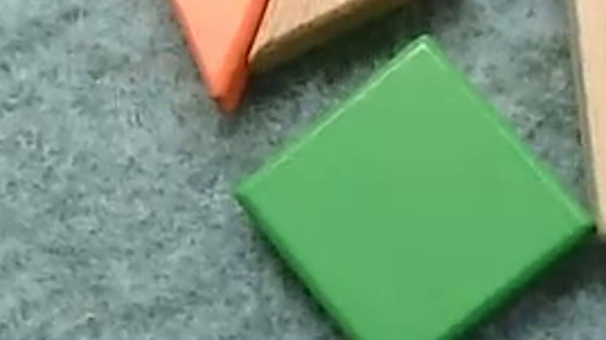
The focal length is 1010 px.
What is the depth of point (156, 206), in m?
0.153
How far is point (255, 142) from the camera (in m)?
0.151
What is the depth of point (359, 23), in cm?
14.9
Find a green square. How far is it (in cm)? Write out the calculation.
Position in the image: (411, 208)
Edges: (311, 291), (512, 128)
Size in pixels = sqrt((512 - 311)^2 + (291 - 128)^2) = 259 px
Physical size ≈ 3.5 cm
Depth = focal length * physical size / size in pixels = 1010 * 3.5 / 259 = 13.6 cm
